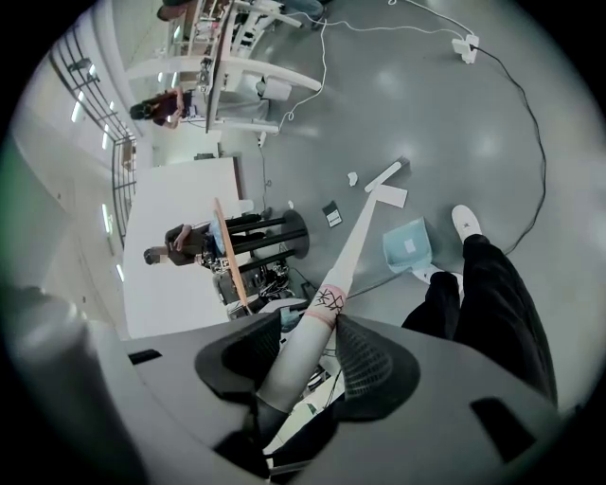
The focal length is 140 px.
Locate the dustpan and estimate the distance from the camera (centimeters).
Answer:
(409, 243), 65.5 centimeters

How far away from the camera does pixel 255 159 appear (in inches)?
79.39

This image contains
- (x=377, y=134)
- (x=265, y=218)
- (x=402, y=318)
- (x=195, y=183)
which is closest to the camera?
(x=377, y=134)

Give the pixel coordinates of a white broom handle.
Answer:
(317, 322)

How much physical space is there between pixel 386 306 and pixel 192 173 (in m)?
3.79

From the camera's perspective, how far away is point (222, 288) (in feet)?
7.76

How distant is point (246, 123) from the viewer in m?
1.13

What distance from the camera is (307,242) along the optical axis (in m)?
1.48

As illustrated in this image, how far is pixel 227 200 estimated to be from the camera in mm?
2785

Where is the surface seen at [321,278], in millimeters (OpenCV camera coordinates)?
(156, 365, 1452)

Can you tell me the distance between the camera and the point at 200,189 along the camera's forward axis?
8.083 ft

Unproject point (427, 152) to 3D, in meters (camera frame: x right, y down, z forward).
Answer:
(0.576, -0.437, 0.487)

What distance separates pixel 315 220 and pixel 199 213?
2608 millimetres

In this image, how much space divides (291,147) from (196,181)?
2.44 meters

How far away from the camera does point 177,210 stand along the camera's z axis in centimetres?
224.6

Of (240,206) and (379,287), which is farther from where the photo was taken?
(240,206)

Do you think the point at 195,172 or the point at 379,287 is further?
the point at 195,172

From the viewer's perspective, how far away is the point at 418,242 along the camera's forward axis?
612 mm

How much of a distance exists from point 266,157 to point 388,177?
1.64 meters
